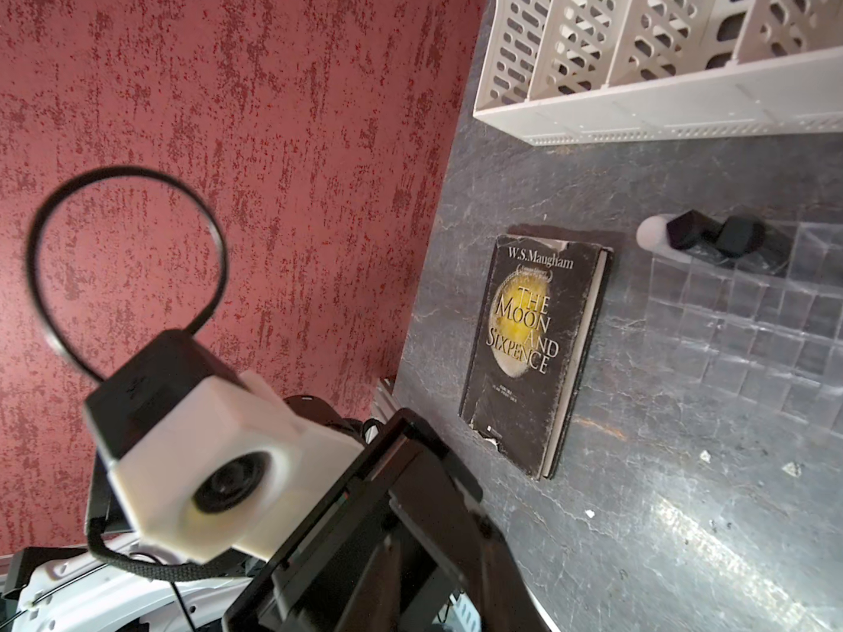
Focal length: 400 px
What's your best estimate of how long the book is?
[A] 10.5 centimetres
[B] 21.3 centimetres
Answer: B
